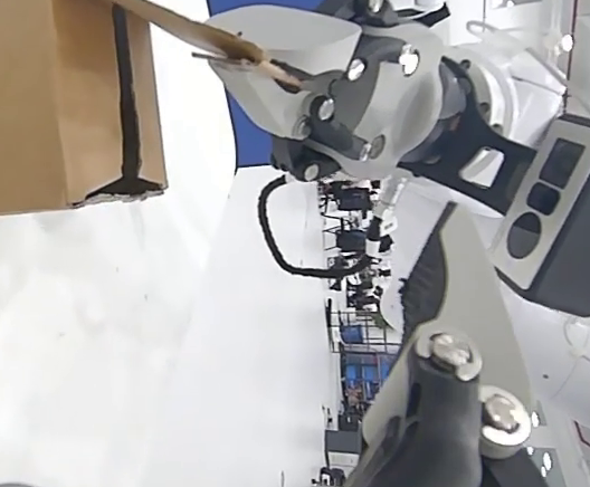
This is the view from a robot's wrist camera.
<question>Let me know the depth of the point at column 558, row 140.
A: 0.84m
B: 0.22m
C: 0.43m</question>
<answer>B</answer>
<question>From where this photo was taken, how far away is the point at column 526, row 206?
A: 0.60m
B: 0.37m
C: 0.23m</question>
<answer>C</answer>
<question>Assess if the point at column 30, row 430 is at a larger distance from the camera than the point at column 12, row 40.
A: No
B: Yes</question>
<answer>B</answer>
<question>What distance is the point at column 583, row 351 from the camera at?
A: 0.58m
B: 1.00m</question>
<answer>A</answer>
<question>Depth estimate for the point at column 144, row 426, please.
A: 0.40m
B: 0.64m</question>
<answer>A</answer>
